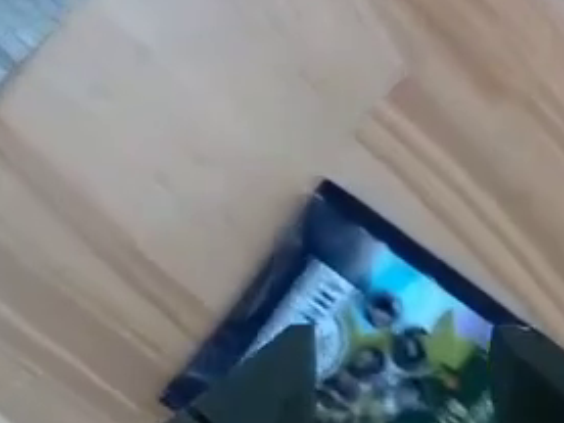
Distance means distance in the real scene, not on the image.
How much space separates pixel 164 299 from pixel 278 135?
0.152ft

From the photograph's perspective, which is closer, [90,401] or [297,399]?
[297,399]

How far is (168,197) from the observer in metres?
0.157

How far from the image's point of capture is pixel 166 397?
0.158m

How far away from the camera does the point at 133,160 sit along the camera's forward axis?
0.516 ft

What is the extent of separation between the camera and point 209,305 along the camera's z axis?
158 mm

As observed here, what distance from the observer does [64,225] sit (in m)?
0.159

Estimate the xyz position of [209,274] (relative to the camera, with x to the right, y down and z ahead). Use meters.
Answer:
(-0.016, 0.015, 0.158)

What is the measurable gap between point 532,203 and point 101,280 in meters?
0.102

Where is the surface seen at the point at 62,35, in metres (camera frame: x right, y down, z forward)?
(-0.049, -0.039, 0.157)

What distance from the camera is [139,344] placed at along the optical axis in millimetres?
159

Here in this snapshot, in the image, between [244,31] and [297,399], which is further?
[244,31]

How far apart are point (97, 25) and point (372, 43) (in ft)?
0.205

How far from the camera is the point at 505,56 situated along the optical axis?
15.1 cm

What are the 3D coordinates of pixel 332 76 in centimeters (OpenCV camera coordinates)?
(1.2, -3.1, 15.4)

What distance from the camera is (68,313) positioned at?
6.31 inches

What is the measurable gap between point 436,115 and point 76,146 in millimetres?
83

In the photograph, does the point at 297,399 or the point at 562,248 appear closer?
the point at 297,399

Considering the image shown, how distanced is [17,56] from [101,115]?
2.3 centimetres

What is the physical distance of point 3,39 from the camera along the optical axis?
0.157 m
